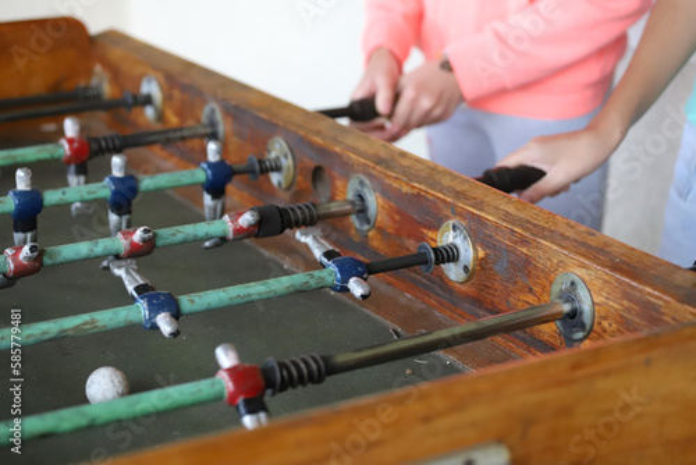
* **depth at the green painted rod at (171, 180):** 1.4 metres
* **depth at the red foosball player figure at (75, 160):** 1.5 metres
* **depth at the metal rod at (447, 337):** 1.0 metres
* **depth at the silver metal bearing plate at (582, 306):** 1.1 metres
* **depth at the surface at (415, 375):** 1.2 metres
